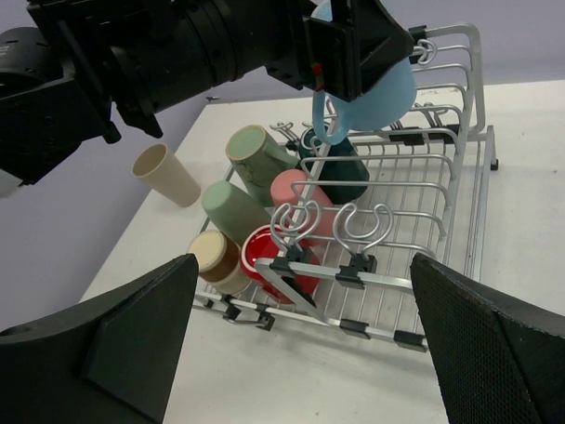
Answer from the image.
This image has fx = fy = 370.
- Can you tell me whether the dark teal cup seen at 335,170 or the light blue cup seen at 387,102 is farther from the gripper's fingertips?
- the dark teal cup
- Looking at the picture, are the fingertips to the right or to the left of the red cup seen at 258,246?
- right
- Relative to the photo, should the light blue cup seen at 387,102 be pushed down or up so it arrives at the red cup seen at 258,246?
- down
- Suppose the light blue cup seen at 387,102 doesn't move. Would the red cup seen at 258,246 have to travel farther from the camera or closer to the camera to reach it?
- closer
